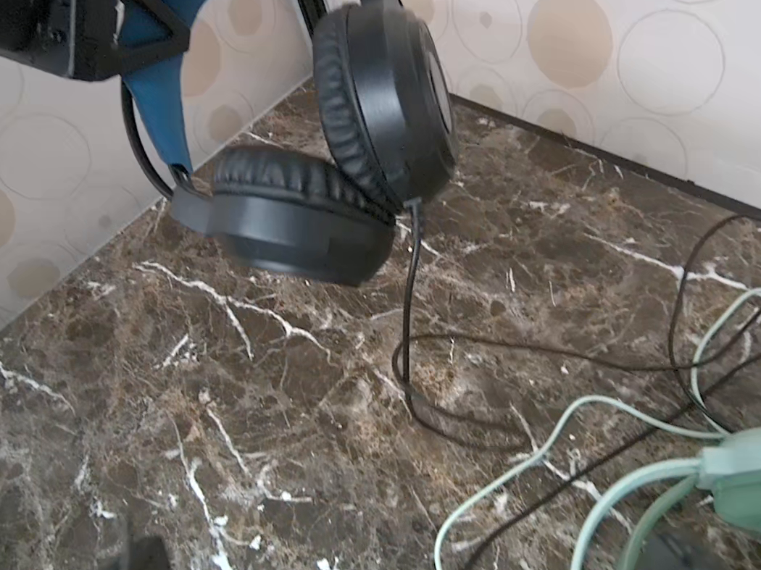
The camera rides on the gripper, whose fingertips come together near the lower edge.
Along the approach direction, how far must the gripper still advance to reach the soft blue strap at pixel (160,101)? About 25.4 centimeters
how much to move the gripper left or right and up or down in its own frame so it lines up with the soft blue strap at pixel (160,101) Left by 15.0 centimeters / up by 4.3 centimeters
